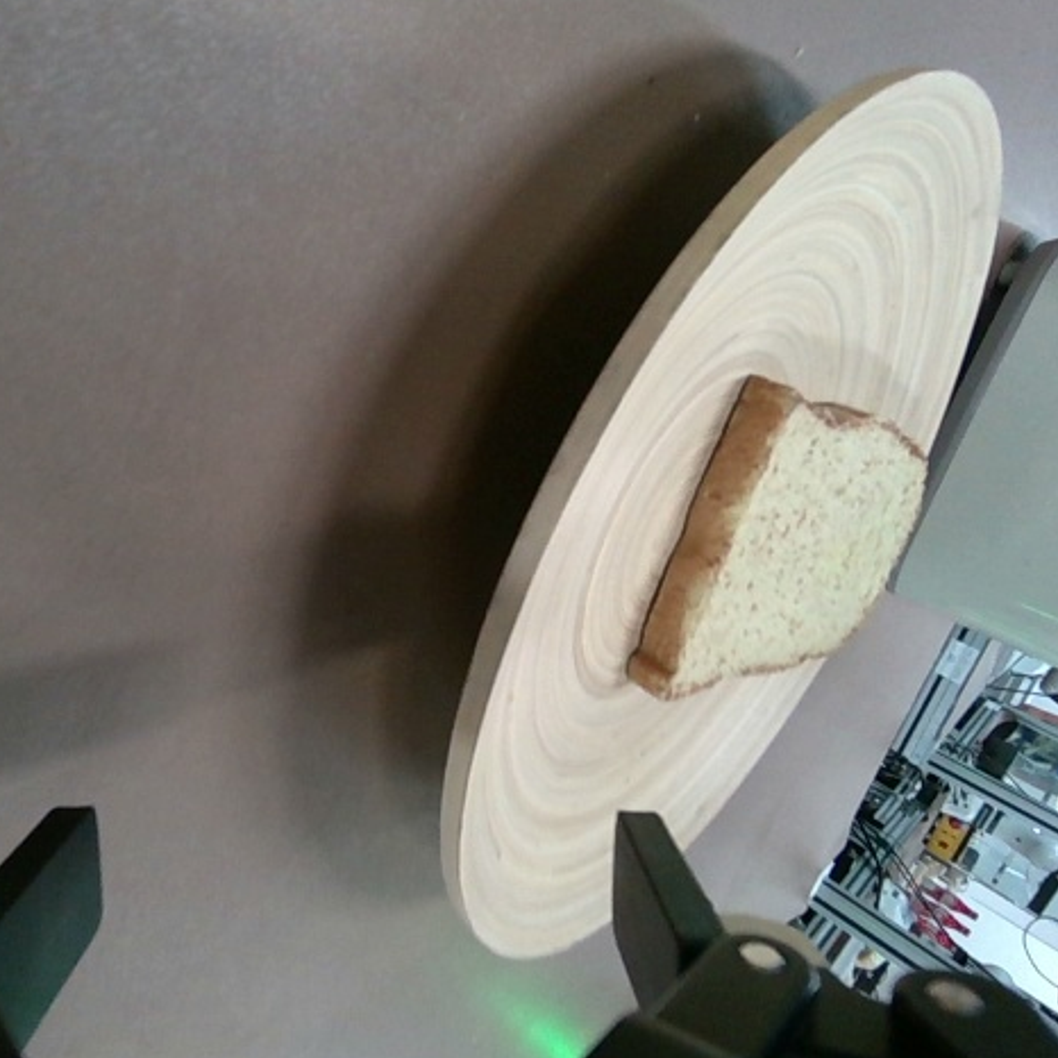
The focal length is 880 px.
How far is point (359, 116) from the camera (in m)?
0.155
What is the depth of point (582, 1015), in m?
0.575
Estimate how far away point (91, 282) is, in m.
0.133
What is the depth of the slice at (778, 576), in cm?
32.9
